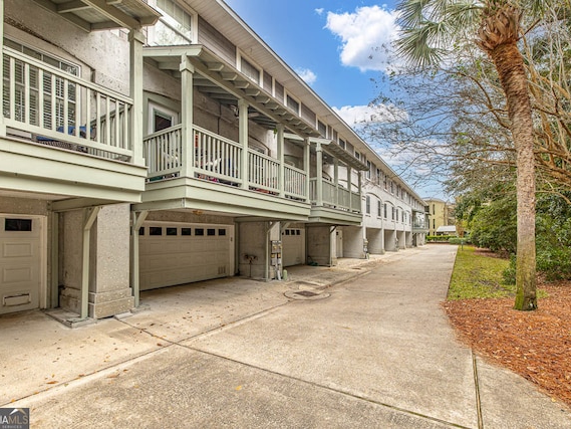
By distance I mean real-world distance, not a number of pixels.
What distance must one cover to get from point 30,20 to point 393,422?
8161 millimetres

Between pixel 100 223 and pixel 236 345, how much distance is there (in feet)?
11.9

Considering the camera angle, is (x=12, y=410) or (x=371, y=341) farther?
(x=371, y=341)

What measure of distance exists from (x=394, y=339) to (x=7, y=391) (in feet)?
16.8

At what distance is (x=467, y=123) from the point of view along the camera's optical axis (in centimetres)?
873

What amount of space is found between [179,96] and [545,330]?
915cm

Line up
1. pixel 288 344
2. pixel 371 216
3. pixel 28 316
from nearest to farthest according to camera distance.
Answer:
pixel 288 344 < pixel 28 316 < pixel 371 216

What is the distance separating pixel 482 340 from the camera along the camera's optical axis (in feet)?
16.0

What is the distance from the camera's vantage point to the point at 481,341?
191 inches

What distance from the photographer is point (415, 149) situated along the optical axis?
8.73 meters

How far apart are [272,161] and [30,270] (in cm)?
578

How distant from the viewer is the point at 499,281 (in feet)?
33.9

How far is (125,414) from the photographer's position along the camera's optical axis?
2937mm

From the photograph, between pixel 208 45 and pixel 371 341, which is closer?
pixel 371 341

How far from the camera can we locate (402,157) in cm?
899

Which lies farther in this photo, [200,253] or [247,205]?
[200,253]

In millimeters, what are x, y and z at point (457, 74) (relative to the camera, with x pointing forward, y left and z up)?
(8057, -4527, 3682)

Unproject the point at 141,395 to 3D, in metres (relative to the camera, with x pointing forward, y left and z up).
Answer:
(3.27, 1.53, -1.93)

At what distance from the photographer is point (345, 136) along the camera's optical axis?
19280 millimetres

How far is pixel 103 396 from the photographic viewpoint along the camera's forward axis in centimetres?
325

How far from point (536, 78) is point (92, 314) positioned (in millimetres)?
11410

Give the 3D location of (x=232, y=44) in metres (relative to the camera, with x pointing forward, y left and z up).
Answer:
(10.24, 1.78, 5.67)

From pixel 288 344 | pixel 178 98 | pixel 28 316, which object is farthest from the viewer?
pixel 178 98
